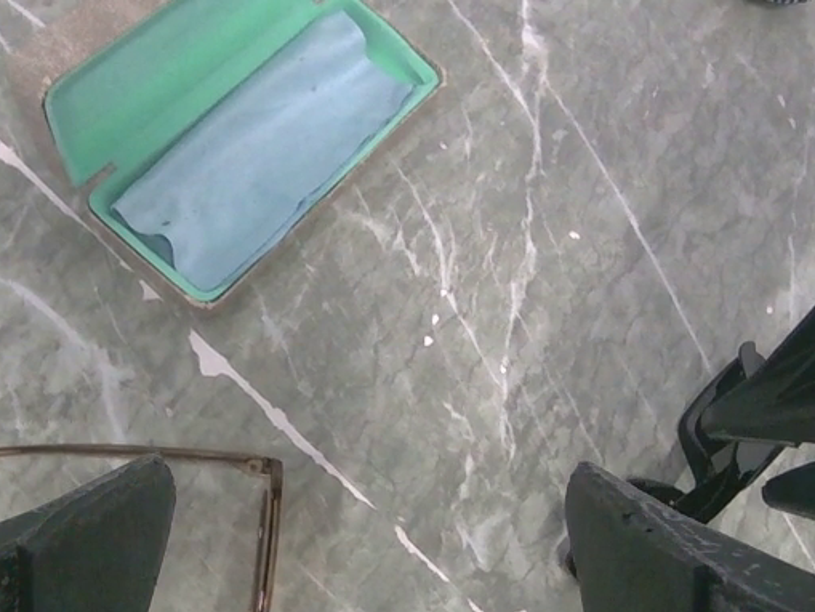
**Question:** The light-blue cloth @ (256, 161) — how far ahead of the fingertips along the approach axis in centimeters? Format: JSON
**Answer:** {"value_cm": 17.7}

**Question:** How much lateral travel brings the tool tip in line with the light-blue cloth @ (256, 161) in centimeters? Format: JSON Count right as positive.
**Answer:** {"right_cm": -5.3}

